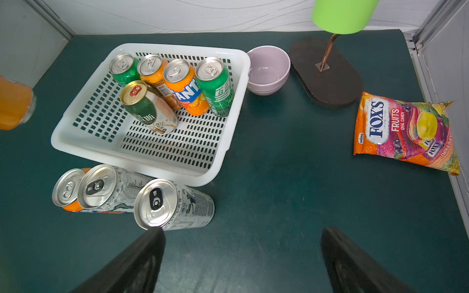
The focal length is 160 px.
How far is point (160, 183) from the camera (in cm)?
20.6
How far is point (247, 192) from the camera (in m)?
0.331
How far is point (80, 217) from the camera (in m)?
0.355
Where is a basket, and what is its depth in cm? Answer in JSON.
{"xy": [98, 132], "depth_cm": 37.3}
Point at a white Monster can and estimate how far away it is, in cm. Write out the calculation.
Position in the image: (171, 205)
Edge pixels: (173, 229), (175, 183)
Span in pixels = √((175 − 173)² + (229 − 183)²) = 46 px
Actual span ≈ 5.5 cm
Depth = focal length × actual span / span in pixels = 160 × 5.5 / 46 = 19.1 cm
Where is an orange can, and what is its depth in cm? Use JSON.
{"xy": [179, 71], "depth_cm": 32.0}
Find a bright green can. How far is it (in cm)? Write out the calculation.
Position in the image: (212, 75)
Edge pixels: (201, 90), (231, 83)
Span in pixels = √((231 − 201)² + (90 − 83)²) = 31 px
Actual span ≈ 5.9 cm
Depth = focal length × actual span / span in pixels = 160 × 5.9 / 31 = 30.5 cm
